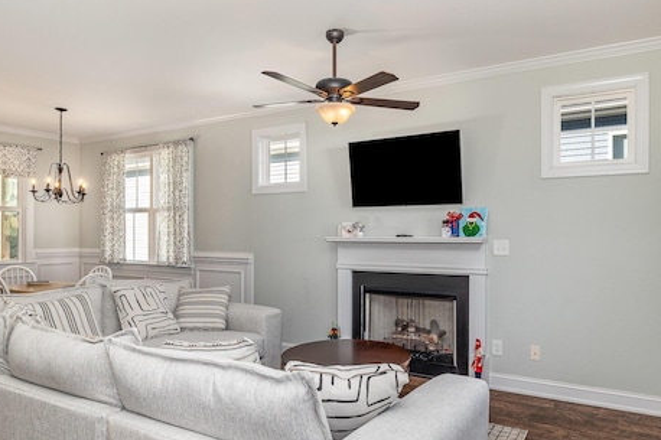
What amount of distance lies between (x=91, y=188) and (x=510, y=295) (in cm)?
577

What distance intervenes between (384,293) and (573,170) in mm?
1906

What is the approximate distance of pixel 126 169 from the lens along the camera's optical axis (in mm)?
6384

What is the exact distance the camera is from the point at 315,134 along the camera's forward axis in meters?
4.83

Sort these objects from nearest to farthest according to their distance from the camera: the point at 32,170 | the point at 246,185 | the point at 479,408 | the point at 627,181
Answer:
the point at 479,408, the point at 627,181, the point at 246,185, the point at 32,170

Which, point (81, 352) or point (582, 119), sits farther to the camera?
point (582, 119)

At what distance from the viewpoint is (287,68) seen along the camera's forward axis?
395 cm

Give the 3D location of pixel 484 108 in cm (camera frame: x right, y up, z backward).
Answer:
(129, 93, -395)

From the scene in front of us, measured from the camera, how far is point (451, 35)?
3294 mm

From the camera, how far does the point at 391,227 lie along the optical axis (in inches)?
173

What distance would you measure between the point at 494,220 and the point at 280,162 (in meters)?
2.39

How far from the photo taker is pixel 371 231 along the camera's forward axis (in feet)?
14.7

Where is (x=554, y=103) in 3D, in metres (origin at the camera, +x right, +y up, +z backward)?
(1.77, 0.92, -3.69)

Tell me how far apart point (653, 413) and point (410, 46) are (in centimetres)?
316

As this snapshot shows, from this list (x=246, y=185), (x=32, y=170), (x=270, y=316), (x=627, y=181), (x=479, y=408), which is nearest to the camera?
(x=479, y=408)

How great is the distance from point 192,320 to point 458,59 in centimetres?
303

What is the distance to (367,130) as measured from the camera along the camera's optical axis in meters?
4.50

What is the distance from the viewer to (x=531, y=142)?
374cm

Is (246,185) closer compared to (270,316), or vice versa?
(270,316)

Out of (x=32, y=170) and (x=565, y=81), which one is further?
(x=32, y=170)

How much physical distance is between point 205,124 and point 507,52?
3542mm

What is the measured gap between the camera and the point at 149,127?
6181mm

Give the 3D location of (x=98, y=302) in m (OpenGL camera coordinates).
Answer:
(-1.82, -0.65, -3.81)
